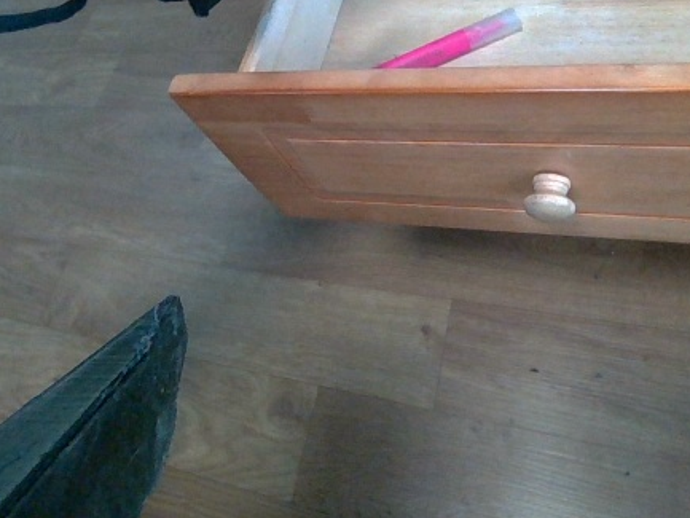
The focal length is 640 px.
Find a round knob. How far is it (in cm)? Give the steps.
Position in the image: (548, 203)
Edge pixels: (550, 174), (550, 220)
Apparent size = 220 - 174 = 46 px
Actual size ~ 2.2 cm
Depth = focal length * actual size / apparent size = 640 * 2.2 / 46 = 30.6 cm
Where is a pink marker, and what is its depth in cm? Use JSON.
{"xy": [464, 42], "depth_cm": 40.9}
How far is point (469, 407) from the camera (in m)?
0.595
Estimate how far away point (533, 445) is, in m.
0.562
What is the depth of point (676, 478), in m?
0.516
